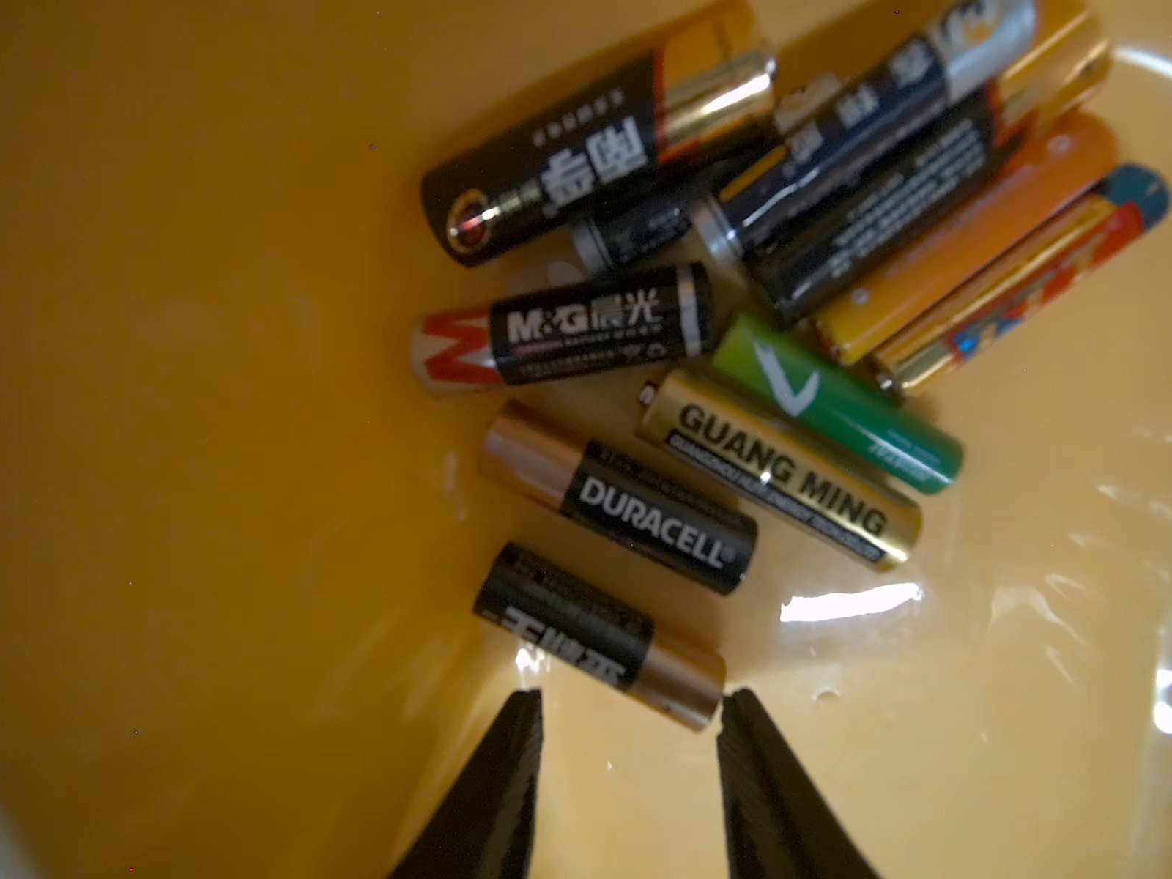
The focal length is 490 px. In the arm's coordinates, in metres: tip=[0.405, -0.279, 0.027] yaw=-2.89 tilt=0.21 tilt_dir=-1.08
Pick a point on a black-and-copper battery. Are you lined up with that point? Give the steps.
Black-and-copper battery: pixel (600, 635)
Spot straight below the gripper: (634, 709)
Gap right in the image ≈ -0.006 m
Gap up in the image ≈ 0.017 m
Image right, in the arm's axes = (cos(yaw), sin(yaw)) = (cos(-2.89), sin(-2.89)) = (-0.969, -0.249)
Image up, in the arm's axes = (-sin(yaw), cos(yaw)) = (0.249, -0.969)
Move = gap right · image right + gap up · image up = -0.006 · (-0.969, -0.249) + 0.017 · (0.249, -0.969) = (0.010, -0.015) m
Goal = tip + move = (0.405, -0.279) + (0.010, -0.015) = (0.415, -0.294) m
Length of the move = √(0.010² + (-0.015)²) = 0.018 m
Lined up (within 0.02 m)? 0.018 < 0.02, so yes
